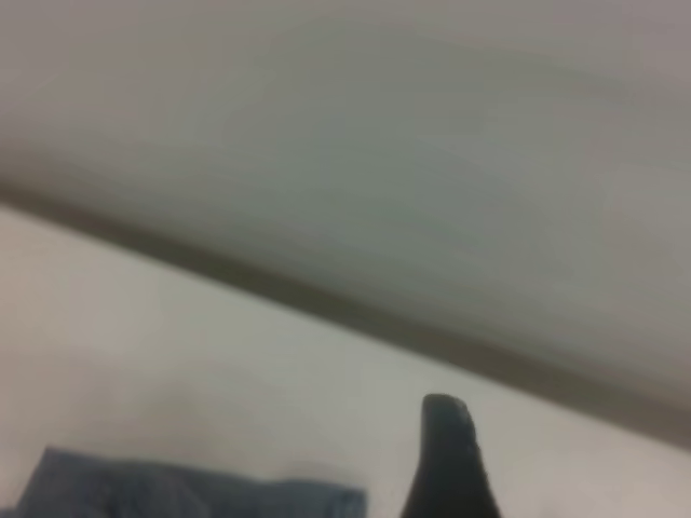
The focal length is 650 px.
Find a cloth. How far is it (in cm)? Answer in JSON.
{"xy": [70, 485], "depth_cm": 51.1}
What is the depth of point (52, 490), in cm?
51.0
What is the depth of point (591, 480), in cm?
50.0
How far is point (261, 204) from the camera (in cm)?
58.6
